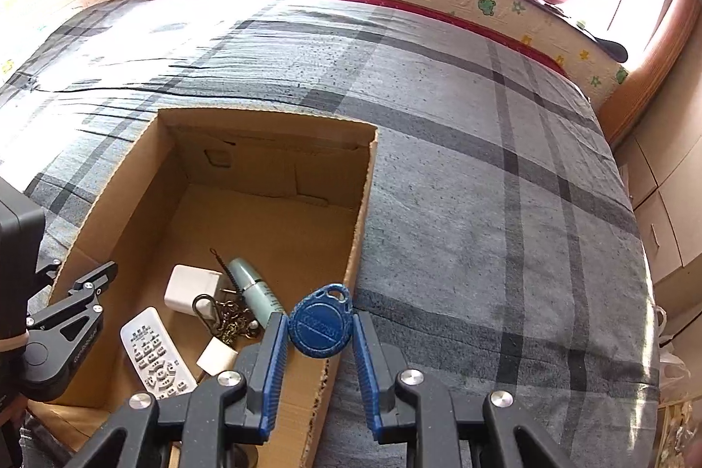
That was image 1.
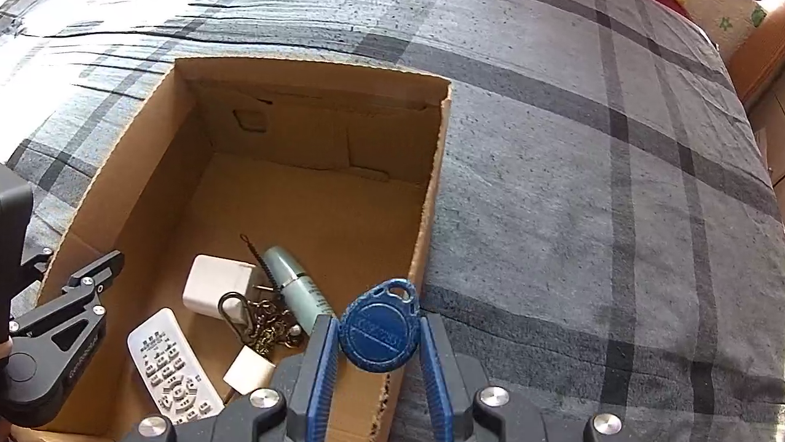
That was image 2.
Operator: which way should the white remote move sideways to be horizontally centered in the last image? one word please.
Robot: right
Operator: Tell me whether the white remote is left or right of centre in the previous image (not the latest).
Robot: left
